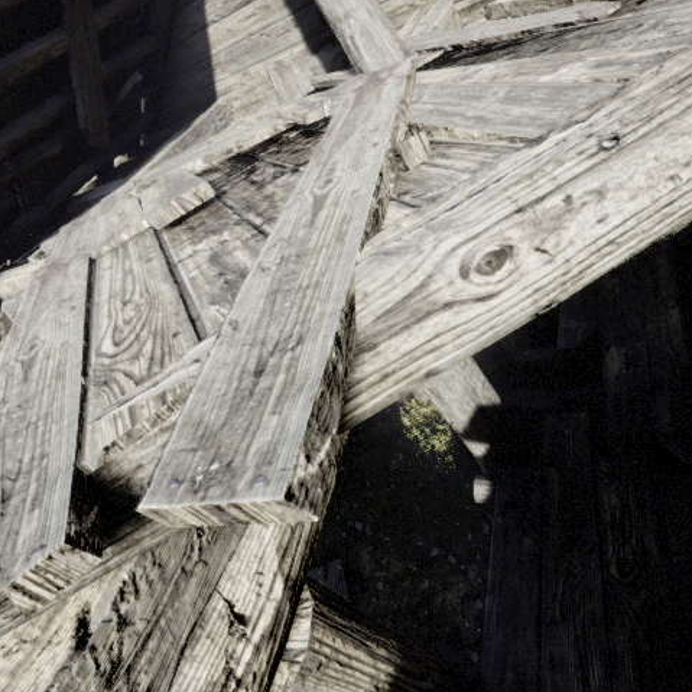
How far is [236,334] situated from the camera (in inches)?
48.1

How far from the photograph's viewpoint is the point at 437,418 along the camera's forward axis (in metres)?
7.45

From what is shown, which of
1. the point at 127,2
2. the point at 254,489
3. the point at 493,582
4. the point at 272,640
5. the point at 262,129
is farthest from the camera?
the point at 127,2

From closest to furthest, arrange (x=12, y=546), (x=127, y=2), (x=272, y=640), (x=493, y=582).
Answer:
(x=12, y=546), (x=272, y=640), (x=493, y=582), (x=127, y=2)

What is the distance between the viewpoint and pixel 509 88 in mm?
1796

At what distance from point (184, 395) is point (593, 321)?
4.88 m

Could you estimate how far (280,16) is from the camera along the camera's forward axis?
6164mm

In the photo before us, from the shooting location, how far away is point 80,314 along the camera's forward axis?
6.64 feet

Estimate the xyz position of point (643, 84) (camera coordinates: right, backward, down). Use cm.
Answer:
(80, -114, -70)

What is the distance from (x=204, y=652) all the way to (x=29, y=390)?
104 centimetres

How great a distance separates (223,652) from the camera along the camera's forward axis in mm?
1674

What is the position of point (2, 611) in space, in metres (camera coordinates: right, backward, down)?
(-0.92, -1.36, 0.70)

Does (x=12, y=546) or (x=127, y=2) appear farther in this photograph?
(x=127, y=2)

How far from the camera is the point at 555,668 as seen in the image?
325cm

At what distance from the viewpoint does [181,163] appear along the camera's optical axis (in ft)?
12.0

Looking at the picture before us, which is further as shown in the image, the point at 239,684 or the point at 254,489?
the point at 239,684

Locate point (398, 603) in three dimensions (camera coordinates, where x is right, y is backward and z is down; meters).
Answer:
(0.73, -6.65, 3.46)

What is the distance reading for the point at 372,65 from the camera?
3.43 metres

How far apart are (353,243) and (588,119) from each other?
71 centimetres

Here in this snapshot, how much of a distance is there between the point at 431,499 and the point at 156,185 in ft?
16.4

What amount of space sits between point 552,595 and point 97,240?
159 inches

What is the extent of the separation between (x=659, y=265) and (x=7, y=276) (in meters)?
6.99

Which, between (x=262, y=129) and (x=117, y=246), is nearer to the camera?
(x=117, y=246)
